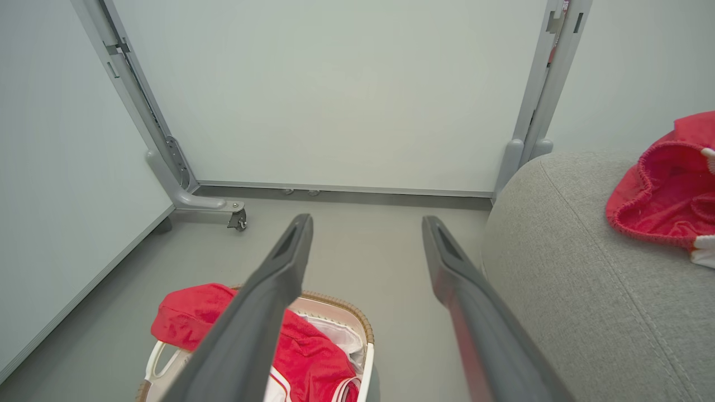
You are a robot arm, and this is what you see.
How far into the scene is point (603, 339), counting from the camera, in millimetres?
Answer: 226 mm
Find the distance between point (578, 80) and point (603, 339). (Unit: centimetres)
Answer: 59.6 cm
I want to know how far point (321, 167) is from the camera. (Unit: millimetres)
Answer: 822 mm
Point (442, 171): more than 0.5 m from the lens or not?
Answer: Yep
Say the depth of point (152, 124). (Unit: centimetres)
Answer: 77.7 cm
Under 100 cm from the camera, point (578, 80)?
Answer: Yep
